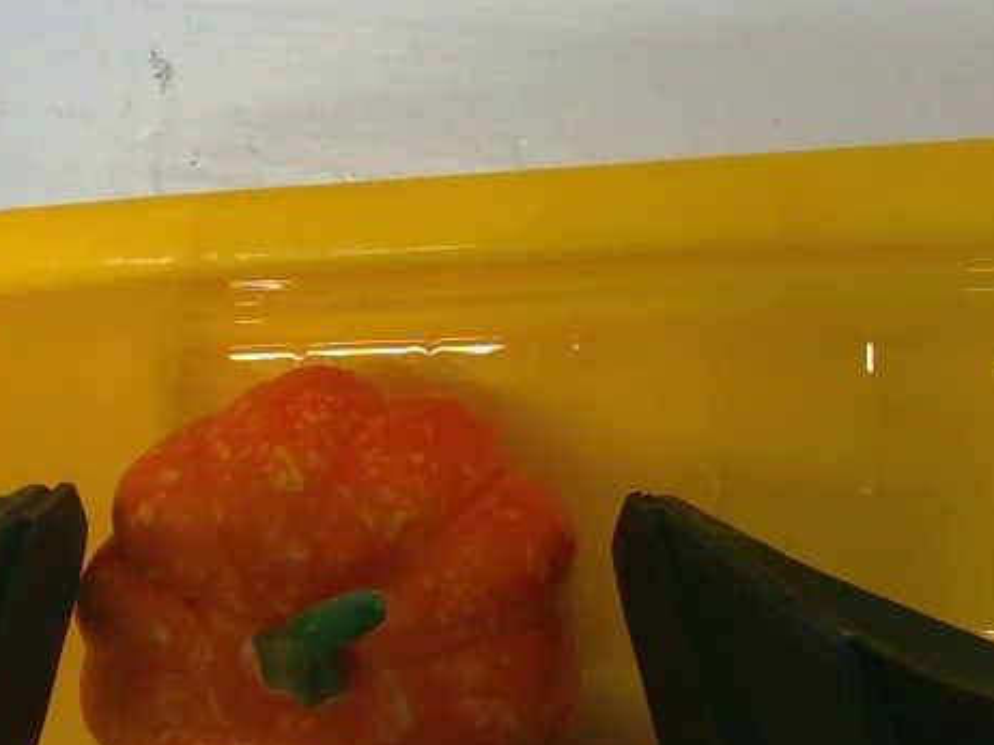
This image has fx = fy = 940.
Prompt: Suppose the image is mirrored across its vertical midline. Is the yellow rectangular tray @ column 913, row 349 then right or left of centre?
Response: left

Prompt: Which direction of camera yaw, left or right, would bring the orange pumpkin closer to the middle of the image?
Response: left

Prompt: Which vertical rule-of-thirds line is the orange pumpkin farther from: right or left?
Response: right

